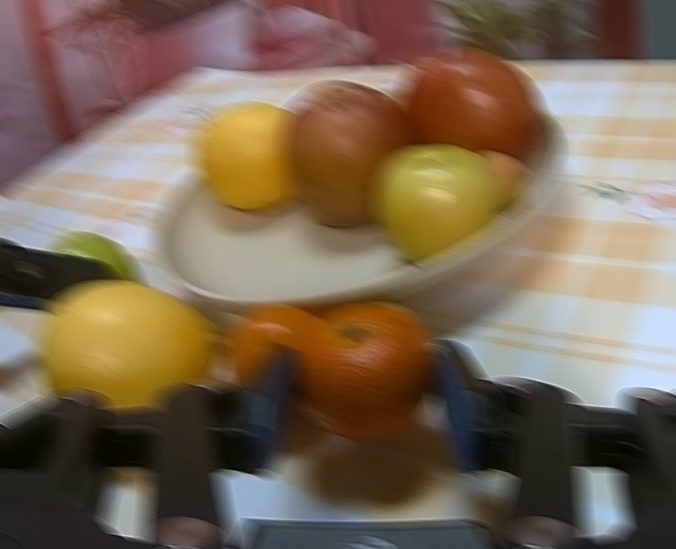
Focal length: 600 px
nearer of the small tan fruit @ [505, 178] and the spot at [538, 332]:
the spot at [538, 332]
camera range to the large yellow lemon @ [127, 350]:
0.184 m
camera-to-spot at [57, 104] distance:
0.680 m
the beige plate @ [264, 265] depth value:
0.278 m
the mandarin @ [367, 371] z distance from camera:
0.131 m
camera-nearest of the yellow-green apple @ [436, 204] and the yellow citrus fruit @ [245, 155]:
the yellow-green apple
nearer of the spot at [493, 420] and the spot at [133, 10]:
the spot at [493, 420]
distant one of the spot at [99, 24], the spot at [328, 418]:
the spot at [99, 24]
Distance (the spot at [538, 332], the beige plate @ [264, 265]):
0.132 m
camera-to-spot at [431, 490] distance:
0.161 m
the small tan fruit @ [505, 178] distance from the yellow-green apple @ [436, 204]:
0.041 m
